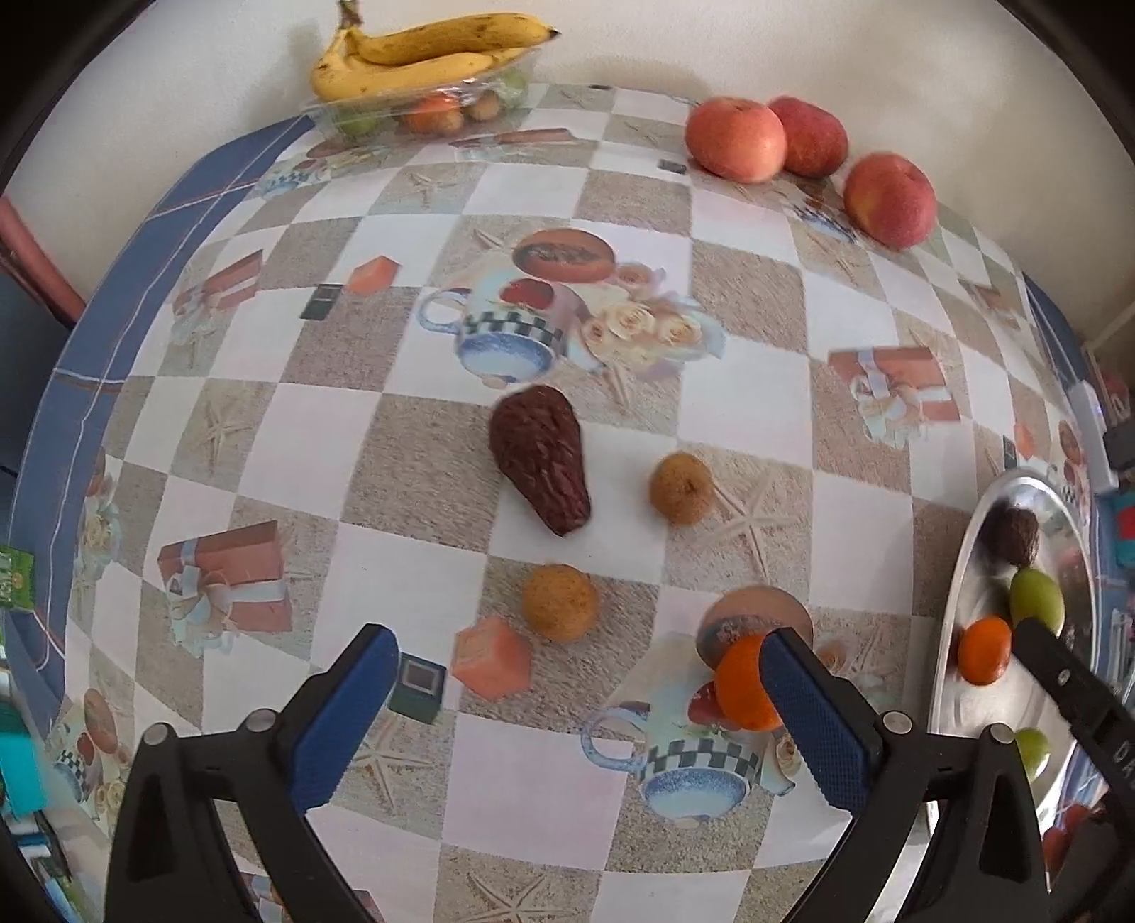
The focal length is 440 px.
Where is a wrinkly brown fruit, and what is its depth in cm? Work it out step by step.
Location: (540, 459)
Edge pixels: (516, 392), (574, 530)
Apparent span = sqrt((574 - 516)**2 + (530 - 392)**2) = 150 px
True span ~ 5.3 cm
Distance from the camera = focal length * true span / apparent span = 440 * 5.3 / 150 = 15.5 cm
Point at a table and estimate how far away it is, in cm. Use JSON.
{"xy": [745, 370], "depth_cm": 19.0}
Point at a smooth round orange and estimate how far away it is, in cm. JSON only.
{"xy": [738, 686], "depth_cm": 13.1}
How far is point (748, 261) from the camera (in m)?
0.206
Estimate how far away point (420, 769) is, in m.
0.140
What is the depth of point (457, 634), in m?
0.156
